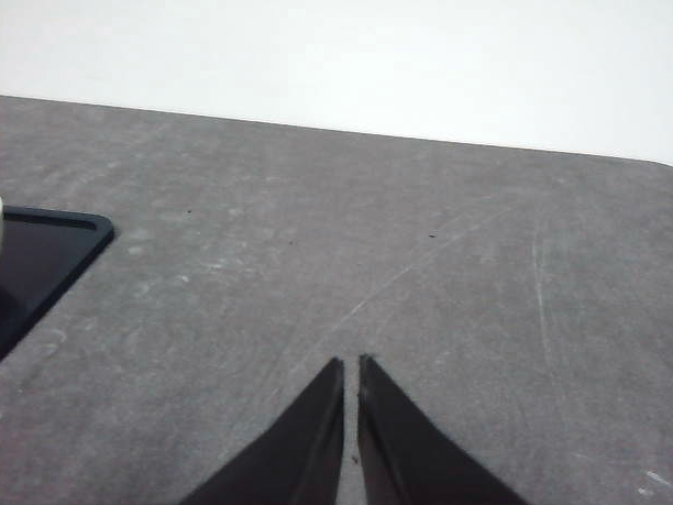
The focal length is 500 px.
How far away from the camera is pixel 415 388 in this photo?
297 mm

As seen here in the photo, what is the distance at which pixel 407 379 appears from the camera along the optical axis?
0.303 m

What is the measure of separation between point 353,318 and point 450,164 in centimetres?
35.0

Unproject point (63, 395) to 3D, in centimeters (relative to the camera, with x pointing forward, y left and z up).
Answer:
(27.4, 14.8, -7.7)

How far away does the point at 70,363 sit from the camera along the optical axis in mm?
295

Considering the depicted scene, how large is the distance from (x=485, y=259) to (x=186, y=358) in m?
0.263

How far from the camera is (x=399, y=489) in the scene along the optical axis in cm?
7.1

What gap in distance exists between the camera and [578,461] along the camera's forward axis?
261 millimetres

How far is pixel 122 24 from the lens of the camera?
2.175 feet

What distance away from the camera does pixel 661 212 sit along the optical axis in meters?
0.551

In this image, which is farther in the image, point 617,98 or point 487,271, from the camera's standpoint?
point 617,98

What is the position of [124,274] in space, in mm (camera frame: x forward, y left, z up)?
(374, 157, -16)

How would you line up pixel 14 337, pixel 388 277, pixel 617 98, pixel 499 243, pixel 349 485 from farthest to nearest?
pixel 617 98 > pixel 499 243 > pixel 388 277 > pixel 14 337 > pixel 349 485

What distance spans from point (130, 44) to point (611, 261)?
0.640 meters

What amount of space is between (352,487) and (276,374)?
0.084 m

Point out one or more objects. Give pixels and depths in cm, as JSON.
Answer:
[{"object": "tray", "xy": [33, 266], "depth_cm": 36.9}]

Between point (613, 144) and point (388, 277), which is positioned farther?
point (613, 144)

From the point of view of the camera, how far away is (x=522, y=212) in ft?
1.712
